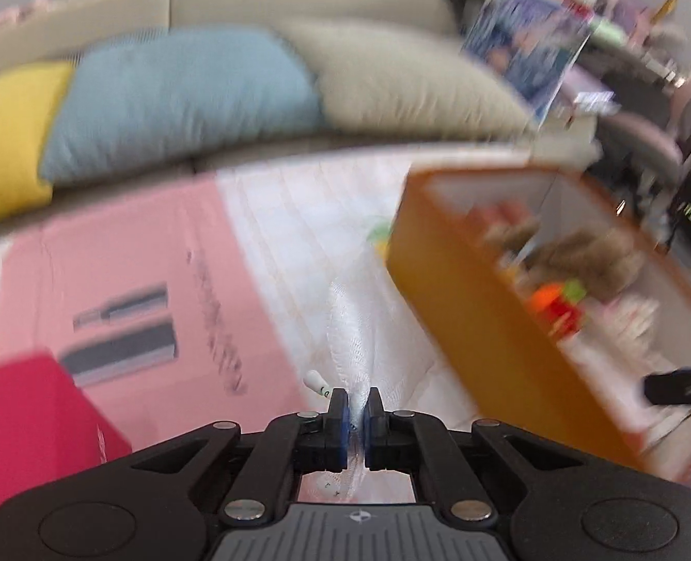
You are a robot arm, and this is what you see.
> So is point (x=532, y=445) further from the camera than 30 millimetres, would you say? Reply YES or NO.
YES
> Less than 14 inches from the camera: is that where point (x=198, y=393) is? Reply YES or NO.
YES
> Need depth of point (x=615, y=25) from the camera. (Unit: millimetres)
1237 millimetres
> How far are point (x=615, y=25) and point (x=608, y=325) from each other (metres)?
1.976 metres
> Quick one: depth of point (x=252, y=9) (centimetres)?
90.5 centimetres
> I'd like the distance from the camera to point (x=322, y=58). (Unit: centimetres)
55.7 centimetres
